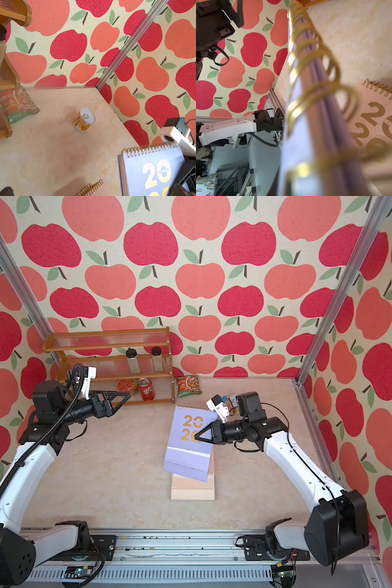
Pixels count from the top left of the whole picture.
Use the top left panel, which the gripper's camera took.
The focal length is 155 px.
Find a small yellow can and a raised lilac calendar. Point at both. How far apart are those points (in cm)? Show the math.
Small yellow can: at (84, 119), depth ≈ 59.1 cm
Raised lilac calendar: at (149, 193), depth ≈ 25.2 cm
Difference across the image ≈ 14.6 cm
Depth difference = 59.1 - 25.2 = 33.9 cm
Distance = sqrt(difference across the image^2 + depth difference^2) = sqrt(14.6^2 + 33.9^2) = 36.9 cm
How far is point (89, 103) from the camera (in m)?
0.80
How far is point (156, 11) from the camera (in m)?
0.76
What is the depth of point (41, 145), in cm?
48.8
